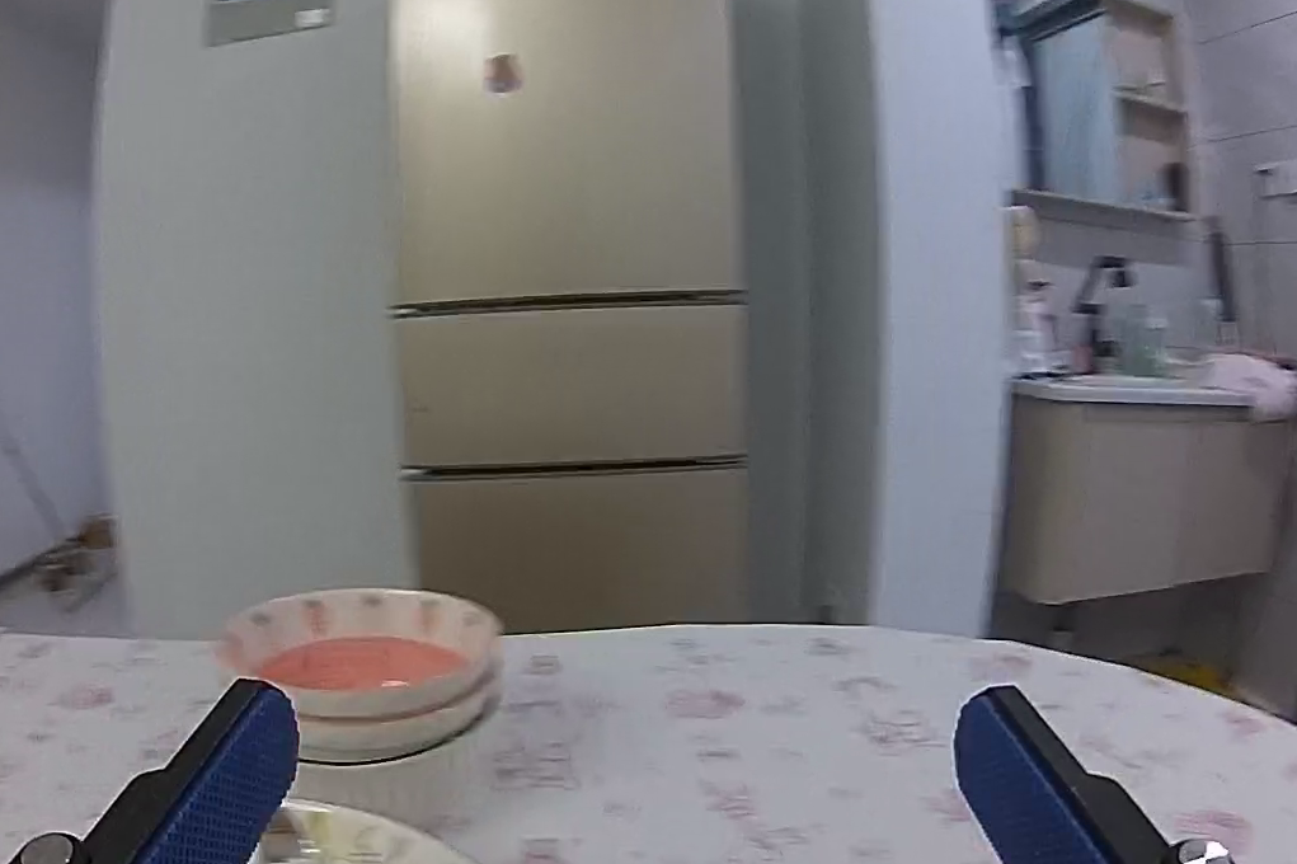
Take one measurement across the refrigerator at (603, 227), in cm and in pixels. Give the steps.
Real span ≈ 50.8 cm
Opposite edges: (399, 239), (738, 220)
Apparent span = √((738 − 399)² + (239 − 220)²) = 340 px
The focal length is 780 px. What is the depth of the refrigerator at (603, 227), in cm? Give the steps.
Distance = focal length × real span ÷ apparent span = 780 × 50.8 ÷ 340 = 116.5 cm
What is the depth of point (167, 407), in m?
1.631
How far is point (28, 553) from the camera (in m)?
2.587
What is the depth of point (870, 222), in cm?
125.6
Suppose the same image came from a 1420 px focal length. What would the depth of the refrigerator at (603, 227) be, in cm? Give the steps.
Distance = focal length × real span ÷ apparent span = 1420 × 50.8 ÷ 340 = 212.2 cm
